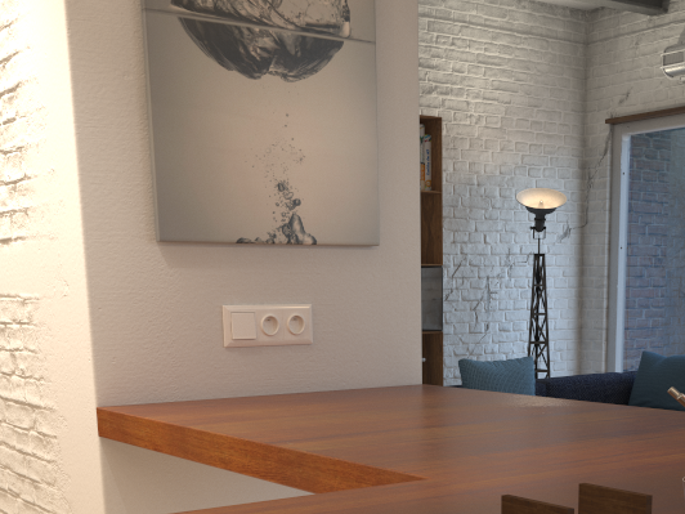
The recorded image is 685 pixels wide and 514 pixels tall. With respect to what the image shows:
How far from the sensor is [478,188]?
778 cm

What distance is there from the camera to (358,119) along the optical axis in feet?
10.6

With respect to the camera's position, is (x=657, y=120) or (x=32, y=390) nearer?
(x=32, y=390)

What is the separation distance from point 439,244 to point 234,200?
4.16 meters

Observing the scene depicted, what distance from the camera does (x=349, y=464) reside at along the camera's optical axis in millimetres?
1858

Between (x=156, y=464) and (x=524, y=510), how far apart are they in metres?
1.98

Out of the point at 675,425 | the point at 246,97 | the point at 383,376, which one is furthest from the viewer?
the point at 383,376

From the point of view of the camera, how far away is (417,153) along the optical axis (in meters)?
3.37

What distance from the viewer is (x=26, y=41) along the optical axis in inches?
121

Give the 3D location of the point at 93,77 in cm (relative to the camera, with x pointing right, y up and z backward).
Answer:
(-57, 39, -287)

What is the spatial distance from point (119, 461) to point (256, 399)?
381 mm

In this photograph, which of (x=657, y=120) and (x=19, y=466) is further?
(x=657, y=120)

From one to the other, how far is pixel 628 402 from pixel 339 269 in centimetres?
431

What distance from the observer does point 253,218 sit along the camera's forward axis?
3.05 meters

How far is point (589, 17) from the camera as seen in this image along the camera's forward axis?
832 centimetres

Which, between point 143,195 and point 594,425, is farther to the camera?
point 143,195

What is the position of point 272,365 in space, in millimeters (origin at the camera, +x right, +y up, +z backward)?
(-191, -287, -3088)

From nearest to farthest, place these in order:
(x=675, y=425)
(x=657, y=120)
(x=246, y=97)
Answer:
(x=675, y=425) < (x=246, y=97) < (x=657, y=120)

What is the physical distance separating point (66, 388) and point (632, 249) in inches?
225

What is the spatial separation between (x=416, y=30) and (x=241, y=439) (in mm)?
1584

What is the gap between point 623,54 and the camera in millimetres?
8025

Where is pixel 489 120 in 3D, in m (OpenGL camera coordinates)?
(0.98, 0.87, -7.84)

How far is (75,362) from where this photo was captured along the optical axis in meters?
2.92
